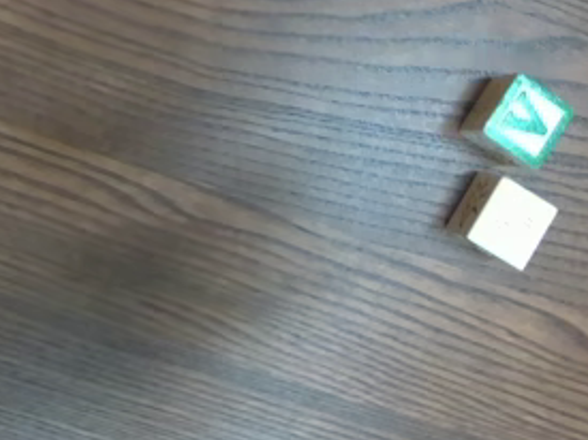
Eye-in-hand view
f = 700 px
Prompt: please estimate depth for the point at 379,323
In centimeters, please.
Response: around 32.1 cm

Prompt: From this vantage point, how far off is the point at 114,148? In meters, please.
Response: around 0.300 m

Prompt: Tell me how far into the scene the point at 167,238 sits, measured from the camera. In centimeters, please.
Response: around 30.7 cm

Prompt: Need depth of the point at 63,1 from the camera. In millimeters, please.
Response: around 290 mm

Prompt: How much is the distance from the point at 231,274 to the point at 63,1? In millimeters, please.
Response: around 139 mm

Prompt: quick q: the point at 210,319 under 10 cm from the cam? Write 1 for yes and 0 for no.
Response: 0

